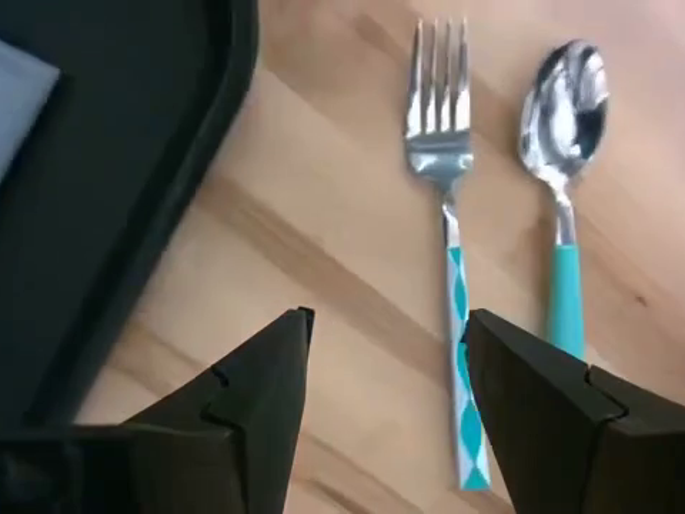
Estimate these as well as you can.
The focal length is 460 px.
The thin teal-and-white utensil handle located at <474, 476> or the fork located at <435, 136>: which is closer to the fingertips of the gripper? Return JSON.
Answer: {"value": "fork"}
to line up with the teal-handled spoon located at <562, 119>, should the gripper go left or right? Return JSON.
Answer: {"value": "right"}
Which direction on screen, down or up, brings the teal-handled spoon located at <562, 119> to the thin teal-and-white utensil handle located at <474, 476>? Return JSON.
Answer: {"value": "down"}
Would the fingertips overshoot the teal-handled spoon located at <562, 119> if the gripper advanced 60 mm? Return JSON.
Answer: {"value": false}
